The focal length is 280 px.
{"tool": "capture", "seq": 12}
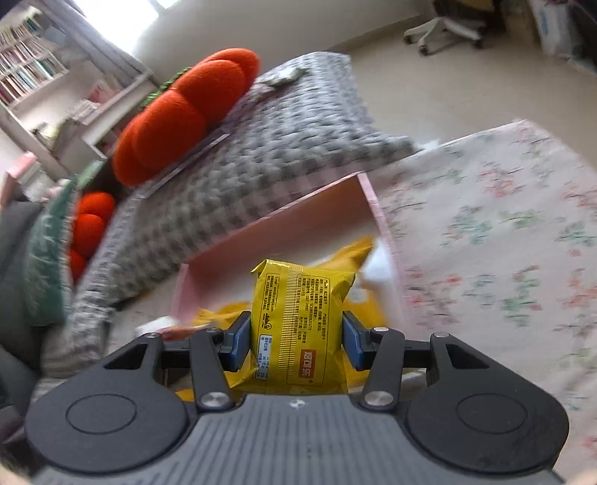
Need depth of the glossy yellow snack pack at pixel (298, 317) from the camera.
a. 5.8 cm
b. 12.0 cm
b. 12.0 cm
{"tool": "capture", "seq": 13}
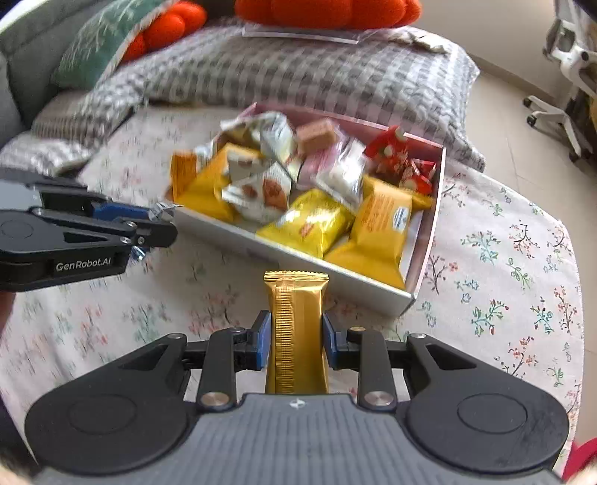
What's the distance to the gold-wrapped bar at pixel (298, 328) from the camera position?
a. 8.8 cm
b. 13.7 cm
b. 13.7 cm
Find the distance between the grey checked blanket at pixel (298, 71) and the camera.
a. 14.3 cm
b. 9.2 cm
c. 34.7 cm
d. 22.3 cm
c. 34.7 cm
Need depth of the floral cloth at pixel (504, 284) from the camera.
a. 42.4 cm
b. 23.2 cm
b. 23.2 cm
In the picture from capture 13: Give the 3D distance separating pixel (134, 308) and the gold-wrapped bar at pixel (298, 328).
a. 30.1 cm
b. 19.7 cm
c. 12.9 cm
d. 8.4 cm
b. 19.7 cm
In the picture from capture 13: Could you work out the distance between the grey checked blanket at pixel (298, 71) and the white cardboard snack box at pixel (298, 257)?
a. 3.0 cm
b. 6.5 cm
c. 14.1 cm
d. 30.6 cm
d. 30.6 cm
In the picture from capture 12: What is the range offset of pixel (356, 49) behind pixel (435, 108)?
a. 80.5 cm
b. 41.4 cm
a. 80.5 cm
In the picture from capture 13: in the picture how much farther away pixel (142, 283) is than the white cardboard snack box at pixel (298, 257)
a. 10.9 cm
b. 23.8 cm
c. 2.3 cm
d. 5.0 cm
d. 5.0 cm
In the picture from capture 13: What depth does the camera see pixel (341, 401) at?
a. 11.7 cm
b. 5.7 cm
b. 5.7 cm
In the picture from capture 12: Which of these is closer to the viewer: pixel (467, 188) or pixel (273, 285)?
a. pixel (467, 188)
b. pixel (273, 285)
b. pixel (273, 285)
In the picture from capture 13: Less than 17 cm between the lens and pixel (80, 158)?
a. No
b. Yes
a. No
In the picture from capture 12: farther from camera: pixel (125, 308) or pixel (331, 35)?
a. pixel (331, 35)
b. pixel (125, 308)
a. pixel (331, 35)
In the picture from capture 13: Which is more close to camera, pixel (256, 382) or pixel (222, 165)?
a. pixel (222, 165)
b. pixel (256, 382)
b. pixel (256, 382)
